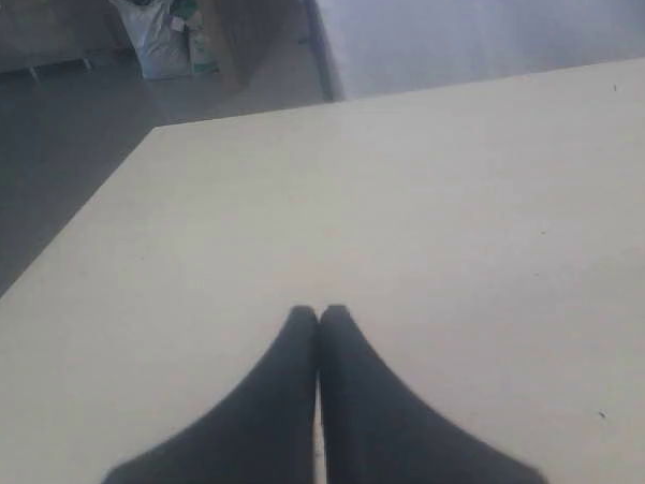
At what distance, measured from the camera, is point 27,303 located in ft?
1.555

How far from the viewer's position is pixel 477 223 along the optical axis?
1.443 feet

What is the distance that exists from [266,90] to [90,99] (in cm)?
129.6

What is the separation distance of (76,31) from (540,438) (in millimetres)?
4137

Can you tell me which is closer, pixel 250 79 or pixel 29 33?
pixel 250 79

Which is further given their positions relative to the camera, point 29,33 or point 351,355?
point 29,33

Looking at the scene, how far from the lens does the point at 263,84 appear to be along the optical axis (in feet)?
9.429

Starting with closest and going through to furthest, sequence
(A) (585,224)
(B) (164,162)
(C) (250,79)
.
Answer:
(A) (585,224) → (B) (164,162) → (C) (250,79)

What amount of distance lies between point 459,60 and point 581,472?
0.879m

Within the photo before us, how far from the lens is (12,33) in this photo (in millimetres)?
3716

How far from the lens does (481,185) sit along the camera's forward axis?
486 millimetres

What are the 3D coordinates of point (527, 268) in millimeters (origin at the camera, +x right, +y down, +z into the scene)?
(148, 19, 386)

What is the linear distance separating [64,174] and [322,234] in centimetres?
229.4

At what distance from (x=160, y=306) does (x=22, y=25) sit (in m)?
4.107

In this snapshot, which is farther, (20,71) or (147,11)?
(20,71)

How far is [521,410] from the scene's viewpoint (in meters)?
0.299

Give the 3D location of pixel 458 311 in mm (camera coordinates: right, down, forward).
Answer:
(93, 47, 365)

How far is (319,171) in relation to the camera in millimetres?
567

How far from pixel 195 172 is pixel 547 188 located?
0.383m

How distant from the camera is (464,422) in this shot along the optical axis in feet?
0.985

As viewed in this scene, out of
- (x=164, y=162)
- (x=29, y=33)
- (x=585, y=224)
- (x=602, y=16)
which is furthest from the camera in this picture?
(x=29, y=33)

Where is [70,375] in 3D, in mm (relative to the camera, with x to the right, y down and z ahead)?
(-182, 96, 391)

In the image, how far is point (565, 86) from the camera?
0.621 m
